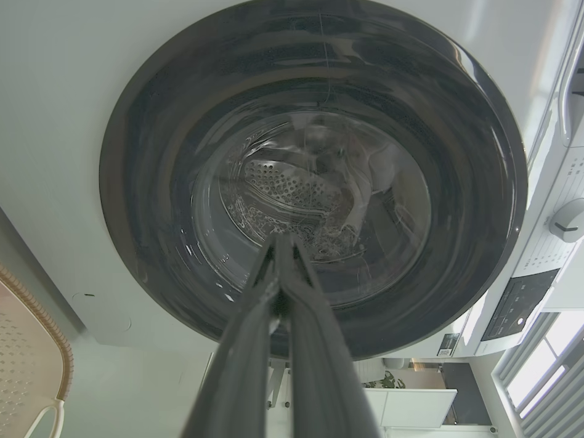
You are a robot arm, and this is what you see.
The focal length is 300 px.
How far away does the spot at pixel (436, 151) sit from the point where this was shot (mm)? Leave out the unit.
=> 296
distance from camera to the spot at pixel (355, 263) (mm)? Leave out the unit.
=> 433
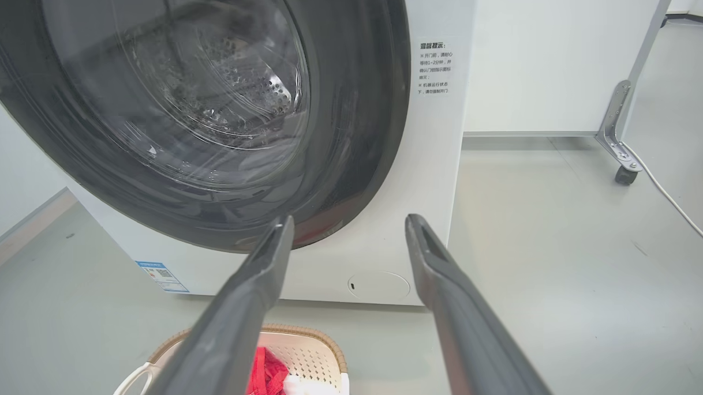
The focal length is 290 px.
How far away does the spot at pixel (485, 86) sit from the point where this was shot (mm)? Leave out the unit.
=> 793
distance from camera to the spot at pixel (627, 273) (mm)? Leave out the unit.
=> 540
